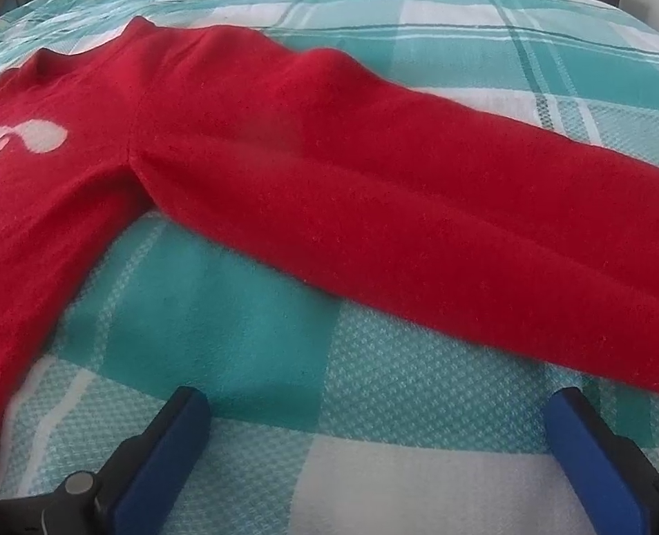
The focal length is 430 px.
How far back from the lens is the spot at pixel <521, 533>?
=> 2.9 inches
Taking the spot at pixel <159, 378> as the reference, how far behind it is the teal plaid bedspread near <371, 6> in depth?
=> 7.1 inches
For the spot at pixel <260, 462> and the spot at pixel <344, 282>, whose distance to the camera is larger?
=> the spot at pixel <344, 282>
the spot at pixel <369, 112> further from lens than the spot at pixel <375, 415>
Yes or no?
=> yes
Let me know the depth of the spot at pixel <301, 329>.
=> 4.7 inches
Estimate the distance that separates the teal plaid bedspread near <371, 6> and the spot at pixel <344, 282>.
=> 10.8 inches
